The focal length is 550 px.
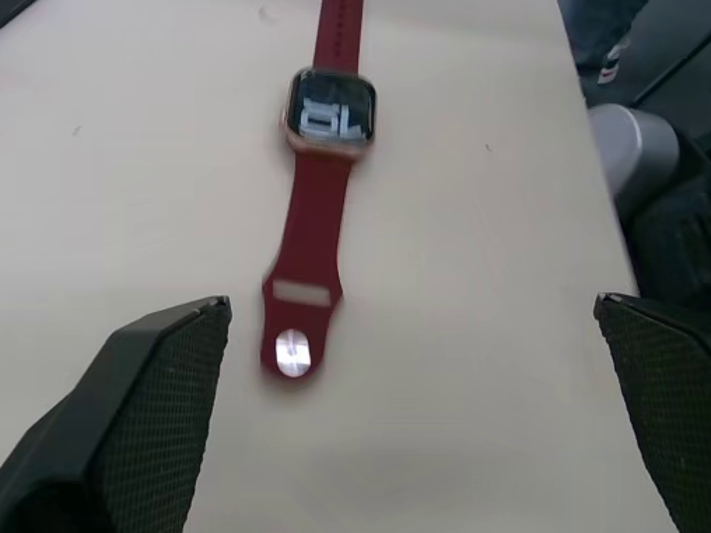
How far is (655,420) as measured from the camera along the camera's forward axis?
83 mm

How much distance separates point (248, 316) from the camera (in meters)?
0.183

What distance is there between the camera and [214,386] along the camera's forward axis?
0.098m

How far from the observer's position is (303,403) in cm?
16.8

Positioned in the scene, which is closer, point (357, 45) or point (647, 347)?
point (647, 347)

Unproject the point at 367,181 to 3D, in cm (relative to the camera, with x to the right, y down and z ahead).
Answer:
(0.4, -3.4, 22.0)

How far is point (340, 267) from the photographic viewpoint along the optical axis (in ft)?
0.649

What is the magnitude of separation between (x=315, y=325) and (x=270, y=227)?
4.4 cm

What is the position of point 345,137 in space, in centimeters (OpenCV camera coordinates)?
(-0.5, -5.1, 21.6)

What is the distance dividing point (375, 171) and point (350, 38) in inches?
3.31

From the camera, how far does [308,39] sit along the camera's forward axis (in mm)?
262

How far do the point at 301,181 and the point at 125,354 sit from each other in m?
0.147

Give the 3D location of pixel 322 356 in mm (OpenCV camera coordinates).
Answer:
(-11, 29, 177)

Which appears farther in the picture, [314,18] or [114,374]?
[314,18]

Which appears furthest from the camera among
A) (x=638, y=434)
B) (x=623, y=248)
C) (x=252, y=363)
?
(x=623, y=248)

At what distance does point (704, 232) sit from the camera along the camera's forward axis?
12.55 inches

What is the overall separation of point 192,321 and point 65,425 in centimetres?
2.7

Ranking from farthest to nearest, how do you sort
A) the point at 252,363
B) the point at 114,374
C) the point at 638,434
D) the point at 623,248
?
the point at 623,248, the point at 252,363, the point at 638,434, the point at 114,374

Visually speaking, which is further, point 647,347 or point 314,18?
point 314,18

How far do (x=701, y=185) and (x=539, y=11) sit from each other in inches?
6.09

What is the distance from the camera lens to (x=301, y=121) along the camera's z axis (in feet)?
0.712

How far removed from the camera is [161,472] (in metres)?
0.071

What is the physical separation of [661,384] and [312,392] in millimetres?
110
